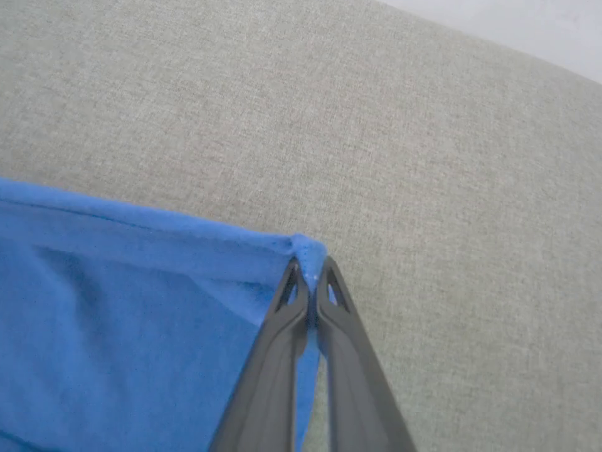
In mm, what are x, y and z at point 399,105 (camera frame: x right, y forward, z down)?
(68, 210, -83)

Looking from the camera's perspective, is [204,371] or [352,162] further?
[352,162]

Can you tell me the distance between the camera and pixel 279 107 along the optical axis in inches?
7.78

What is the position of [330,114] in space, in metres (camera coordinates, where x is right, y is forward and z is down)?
(0.019, 0.200, -0.072)

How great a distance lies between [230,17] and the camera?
0.735ft

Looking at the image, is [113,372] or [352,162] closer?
[113,372]

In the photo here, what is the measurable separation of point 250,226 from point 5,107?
161mm

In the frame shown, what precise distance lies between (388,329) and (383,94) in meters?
0.155

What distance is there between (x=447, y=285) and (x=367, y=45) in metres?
0.182

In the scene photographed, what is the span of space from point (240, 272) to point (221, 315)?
0.087 feet

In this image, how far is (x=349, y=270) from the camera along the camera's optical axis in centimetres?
16.7

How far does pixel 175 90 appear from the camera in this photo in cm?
19.2

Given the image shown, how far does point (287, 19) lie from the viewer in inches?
8.99

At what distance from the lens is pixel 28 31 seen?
0.652 ft

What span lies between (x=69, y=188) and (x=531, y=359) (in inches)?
10.63

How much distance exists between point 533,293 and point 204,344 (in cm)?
18.8

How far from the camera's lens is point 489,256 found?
18.0 cm

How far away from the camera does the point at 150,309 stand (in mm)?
155

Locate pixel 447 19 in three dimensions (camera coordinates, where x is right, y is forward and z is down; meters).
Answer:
(0.189, 0.382, -0.267)

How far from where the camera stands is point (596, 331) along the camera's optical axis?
0.175 meters
